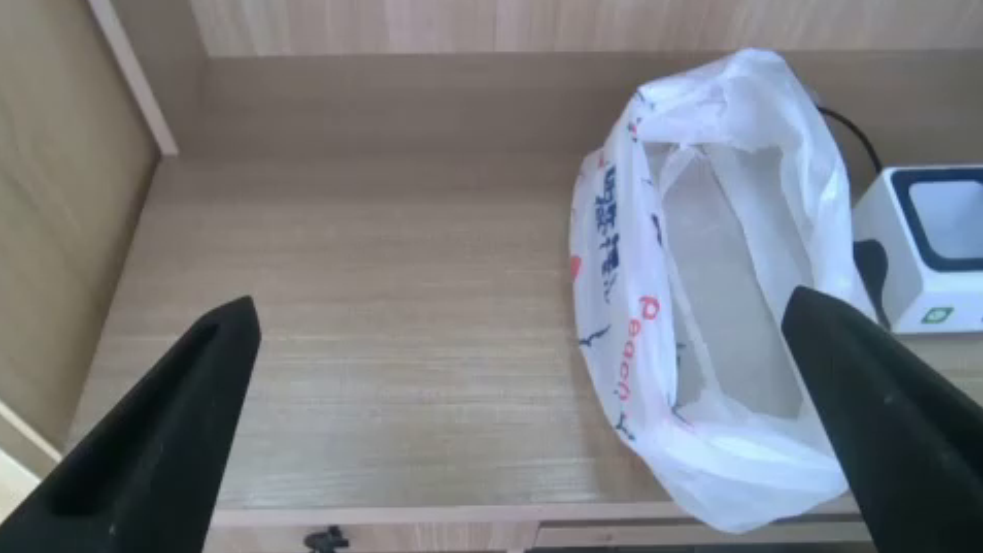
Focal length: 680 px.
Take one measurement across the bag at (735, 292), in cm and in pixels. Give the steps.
True span: about 18.5 cm
Edges: (577, 322), (855, 270)
Span in pixels = sqrt((855 - 577)^2 + (322 - 270)^2) = 283 px
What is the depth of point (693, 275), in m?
0.53
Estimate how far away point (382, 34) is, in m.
0.67
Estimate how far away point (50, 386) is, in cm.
48.2
